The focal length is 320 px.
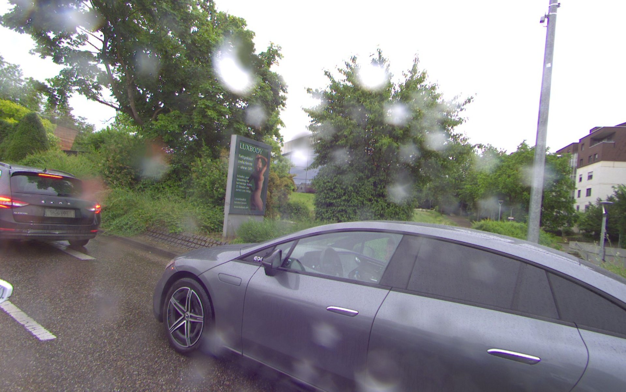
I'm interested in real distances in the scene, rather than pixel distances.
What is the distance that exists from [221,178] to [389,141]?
558cm

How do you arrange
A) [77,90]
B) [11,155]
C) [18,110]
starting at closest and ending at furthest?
[77,90]
[11,155]
[18,110]

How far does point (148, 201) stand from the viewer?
31.4 feet

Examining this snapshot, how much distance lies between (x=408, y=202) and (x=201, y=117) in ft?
22.0

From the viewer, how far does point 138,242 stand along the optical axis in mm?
7908

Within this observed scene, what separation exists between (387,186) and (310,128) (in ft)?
7.80

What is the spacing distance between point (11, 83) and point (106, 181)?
4684 centimetres

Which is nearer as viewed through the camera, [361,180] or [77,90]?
[361,180]

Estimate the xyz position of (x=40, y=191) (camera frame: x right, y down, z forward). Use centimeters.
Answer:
(-467, -22, 550)

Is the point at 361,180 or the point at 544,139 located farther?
the point at 361,180

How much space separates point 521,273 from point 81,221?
22.6 ft

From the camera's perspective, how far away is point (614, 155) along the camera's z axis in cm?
5045

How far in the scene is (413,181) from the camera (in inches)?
315

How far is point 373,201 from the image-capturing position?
24.9ft

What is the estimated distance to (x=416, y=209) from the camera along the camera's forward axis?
8.18m

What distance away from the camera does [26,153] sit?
20635 mm

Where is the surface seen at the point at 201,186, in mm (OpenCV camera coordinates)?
(-3495, -557, 9924)

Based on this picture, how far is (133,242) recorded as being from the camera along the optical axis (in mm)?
7959

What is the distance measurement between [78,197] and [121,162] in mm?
6071

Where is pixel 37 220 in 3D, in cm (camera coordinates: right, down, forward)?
(-466, 25, 540)

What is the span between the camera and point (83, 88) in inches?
527

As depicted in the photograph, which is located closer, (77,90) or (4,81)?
(77,90)

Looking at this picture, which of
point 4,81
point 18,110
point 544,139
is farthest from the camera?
point 4,81
